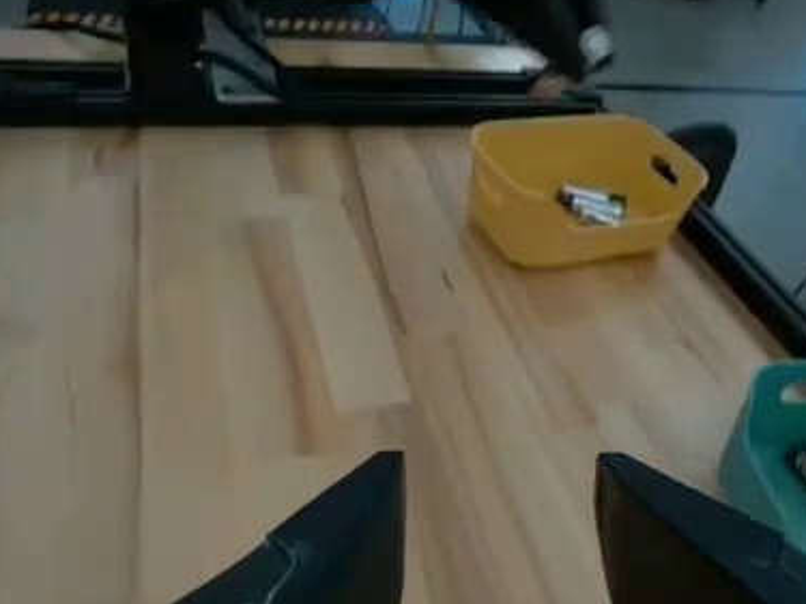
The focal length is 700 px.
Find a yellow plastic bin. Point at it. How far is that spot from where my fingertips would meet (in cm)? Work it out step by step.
Where the fingertips would meet: at (497, 480), depth ≈ 10.9 cm
Yellow plastic bin: at (587, 151), depth ≈ 53.0 cm
Ahead = object depth − fingertip depth = 53.0 − 10.9 = 42.1 cm
Right of the fingertips ≈ 11.0 cm
Down from the fingertips ≈ -17.8 cm
Straight-line distance = √(ahead² + right² + down²) = √(42.1² + 11.0² + (-17.8)²) = 47.0 cm
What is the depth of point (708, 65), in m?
3.333
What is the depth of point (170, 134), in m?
0.533
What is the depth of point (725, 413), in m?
0.398
